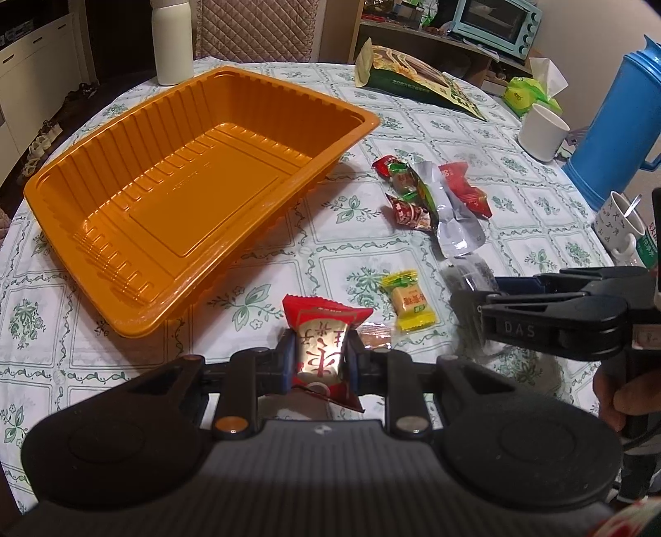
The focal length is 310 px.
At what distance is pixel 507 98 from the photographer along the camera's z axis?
592 millimetres

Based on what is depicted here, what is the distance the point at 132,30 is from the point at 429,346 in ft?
10.22

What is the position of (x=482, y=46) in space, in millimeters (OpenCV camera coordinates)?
(656, -883, 906)

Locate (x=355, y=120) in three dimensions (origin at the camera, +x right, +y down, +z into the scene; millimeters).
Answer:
(32, -134, 270)

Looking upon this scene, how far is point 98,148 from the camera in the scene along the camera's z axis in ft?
0.72

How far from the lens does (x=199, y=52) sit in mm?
854

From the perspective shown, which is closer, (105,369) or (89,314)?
(105,369)

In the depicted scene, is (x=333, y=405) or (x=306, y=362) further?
(x=333, y=405)

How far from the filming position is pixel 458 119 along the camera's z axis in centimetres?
45.2

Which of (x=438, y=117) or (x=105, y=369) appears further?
(x=438, y=117)

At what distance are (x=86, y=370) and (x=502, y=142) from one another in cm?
62.1

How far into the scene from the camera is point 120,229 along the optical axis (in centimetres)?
23.3

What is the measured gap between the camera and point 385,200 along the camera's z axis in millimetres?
293

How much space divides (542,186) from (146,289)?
0.52 metres

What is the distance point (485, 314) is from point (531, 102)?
656mm

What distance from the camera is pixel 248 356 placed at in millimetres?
94

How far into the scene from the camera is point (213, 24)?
789 millimetres

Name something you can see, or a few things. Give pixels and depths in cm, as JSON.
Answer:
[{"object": "red-wrapped sweet", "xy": [321, 343], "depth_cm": 13.7}, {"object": "ribbed orange plastic tray", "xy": [198, 193], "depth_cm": 26.7}]
